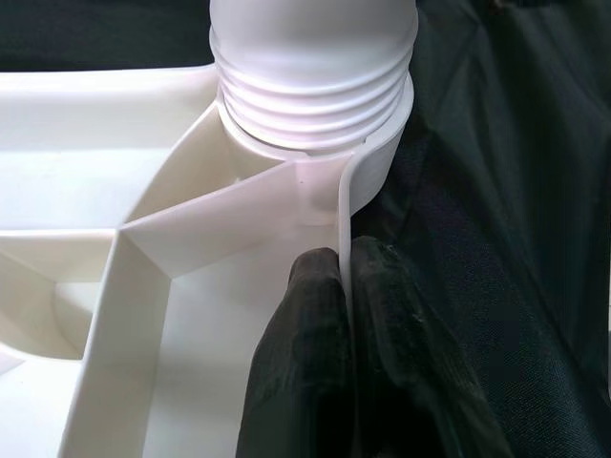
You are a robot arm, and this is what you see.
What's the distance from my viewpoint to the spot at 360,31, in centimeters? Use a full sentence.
The spot at 360,31 lies at roughly 8.5 centimeters from the camera.
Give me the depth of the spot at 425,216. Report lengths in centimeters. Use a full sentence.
The depth of the spot at 425,216 is 14.5 centimeters.
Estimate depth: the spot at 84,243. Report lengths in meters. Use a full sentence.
In camera coordinates, the spot at 84,243 has a depth of 0.121 meters.
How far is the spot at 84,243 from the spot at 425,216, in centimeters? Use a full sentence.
The actual distance between the spot at 84,243 and the spot at 425,216 is close to 11.6 centimeters.
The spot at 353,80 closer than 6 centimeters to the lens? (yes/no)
No
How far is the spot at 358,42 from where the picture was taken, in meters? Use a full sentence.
The camera sees the spot at 358,42 at a depth of 0.087 meters.
